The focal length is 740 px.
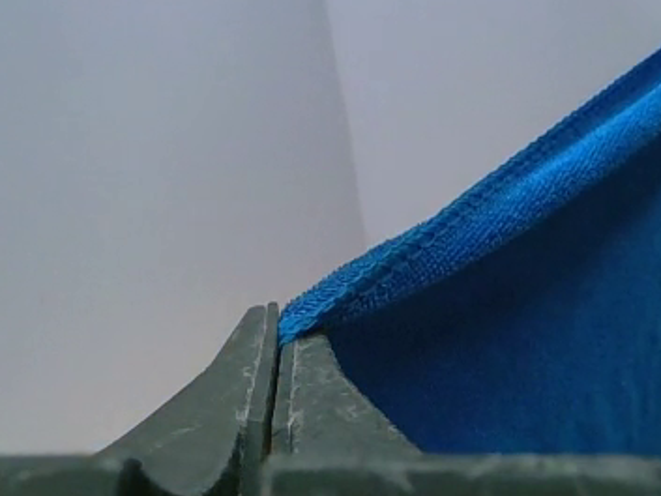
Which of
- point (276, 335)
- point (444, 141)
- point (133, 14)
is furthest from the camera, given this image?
point (444, 141)

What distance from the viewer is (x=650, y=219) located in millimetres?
237

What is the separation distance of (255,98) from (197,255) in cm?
22.7

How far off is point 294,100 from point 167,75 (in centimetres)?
22.4

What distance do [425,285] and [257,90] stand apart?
87.6cm

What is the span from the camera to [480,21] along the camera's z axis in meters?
0.93

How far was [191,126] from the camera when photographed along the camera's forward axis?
3.017 ft

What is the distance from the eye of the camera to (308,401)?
94 millimetres

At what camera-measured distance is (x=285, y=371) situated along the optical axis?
0.349 feet

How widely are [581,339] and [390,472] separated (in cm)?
19.4

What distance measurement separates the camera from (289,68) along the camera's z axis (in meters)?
1.03

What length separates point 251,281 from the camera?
1054 mm

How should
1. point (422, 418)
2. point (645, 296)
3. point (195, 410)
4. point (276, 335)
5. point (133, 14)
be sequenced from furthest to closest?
point (133, 14), point (645, 296), point (422, 418), point (276, 335), point (195, 410)

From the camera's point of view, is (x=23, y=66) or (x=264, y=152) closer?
(x=23, y=66)

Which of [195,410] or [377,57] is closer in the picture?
[195,410]

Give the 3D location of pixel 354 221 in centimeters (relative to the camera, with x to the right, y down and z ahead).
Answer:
(3.9, -4.3, 120.4)

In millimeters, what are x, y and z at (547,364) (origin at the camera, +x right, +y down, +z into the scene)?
(59, 32, 202)

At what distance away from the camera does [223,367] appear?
0.11 m

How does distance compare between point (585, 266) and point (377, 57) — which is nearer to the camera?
point (585, 266)

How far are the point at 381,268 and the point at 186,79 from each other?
2.657 feet

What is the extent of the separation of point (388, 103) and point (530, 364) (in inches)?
35.92

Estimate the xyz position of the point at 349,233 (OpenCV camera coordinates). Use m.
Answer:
(0.030, -0.025, 1.197)

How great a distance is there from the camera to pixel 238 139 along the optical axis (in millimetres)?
983
